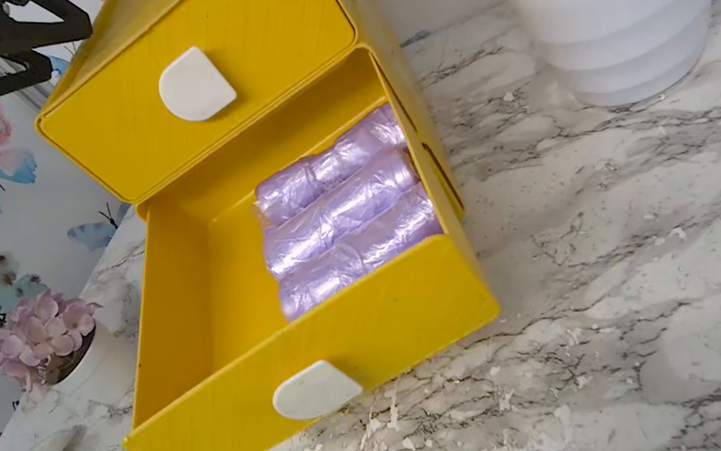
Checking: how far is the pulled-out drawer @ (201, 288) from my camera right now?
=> Close to 36.8 cm.
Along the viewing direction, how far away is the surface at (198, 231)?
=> The surface at (198, 231) sits about 40.3 cm away.
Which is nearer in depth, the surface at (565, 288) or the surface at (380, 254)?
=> The surface at (380, 254) is closest.
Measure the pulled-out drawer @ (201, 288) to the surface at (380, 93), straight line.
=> Looks like 17.3 cm.
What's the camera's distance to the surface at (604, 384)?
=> Around 27.7 cm.
